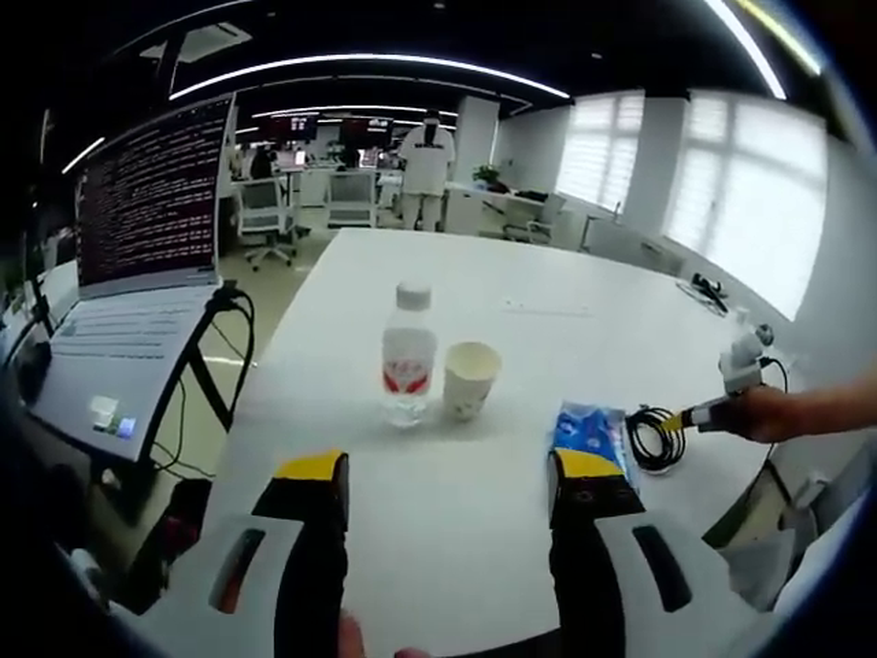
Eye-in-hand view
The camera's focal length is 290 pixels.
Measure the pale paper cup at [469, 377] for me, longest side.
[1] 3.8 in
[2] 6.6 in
[1] 3.8 in
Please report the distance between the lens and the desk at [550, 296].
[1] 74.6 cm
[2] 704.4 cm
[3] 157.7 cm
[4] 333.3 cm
[1] 74.6 cm
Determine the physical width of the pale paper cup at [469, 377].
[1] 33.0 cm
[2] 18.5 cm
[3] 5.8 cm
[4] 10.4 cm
[3] 5.8 cm
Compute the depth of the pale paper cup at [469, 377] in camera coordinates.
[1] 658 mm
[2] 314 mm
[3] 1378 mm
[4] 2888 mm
[2] 314 mm
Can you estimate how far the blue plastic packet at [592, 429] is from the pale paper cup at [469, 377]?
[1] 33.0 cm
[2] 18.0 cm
[2] 18.0 cm
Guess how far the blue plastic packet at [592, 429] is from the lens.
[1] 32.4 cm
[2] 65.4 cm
[1] 32.4 cm
